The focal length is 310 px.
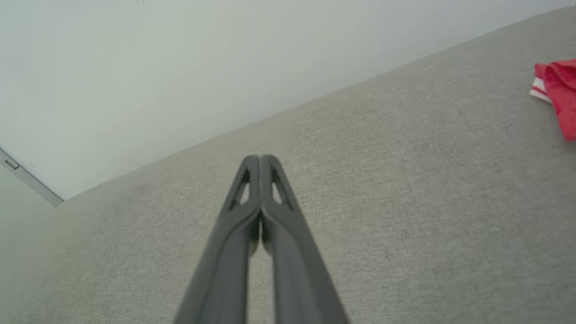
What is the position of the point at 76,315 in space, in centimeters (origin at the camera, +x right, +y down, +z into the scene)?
(-23.5, 17.2, 31.7)

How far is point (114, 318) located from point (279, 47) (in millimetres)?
502

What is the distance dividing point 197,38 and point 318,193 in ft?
1.444

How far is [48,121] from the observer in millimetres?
720

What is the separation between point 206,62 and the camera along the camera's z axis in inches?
23.80

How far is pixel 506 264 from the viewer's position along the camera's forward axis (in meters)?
0.197

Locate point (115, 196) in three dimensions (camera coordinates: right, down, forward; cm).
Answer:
(-30.7, 6.2, 51.3)

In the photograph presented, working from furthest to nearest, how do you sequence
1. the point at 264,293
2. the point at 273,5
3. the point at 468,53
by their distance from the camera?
the point at 273,5 > the point at 468,53 > the point at 264,293

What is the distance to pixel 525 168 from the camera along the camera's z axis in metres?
0.236

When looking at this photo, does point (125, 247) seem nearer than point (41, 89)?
Yes

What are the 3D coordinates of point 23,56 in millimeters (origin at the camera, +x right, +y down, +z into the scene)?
(-603, -240, 610)

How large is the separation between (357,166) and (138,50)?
1.745 ft

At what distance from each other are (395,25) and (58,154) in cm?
90.8

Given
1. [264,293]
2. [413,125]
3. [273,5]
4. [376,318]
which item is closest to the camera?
[376,318]

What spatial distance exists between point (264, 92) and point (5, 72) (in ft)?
2.060

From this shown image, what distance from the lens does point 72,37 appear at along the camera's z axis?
22.91 inches

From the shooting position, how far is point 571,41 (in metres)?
0.324

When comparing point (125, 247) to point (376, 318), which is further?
point (125, 247)

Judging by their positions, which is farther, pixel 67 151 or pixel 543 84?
pixel 67 151

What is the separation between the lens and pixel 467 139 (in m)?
0.278

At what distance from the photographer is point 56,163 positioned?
0.821m

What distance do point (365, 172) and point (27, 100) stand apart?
33.17 inches

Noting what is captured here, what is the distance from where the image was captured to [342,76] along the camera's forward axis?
2.015 ft
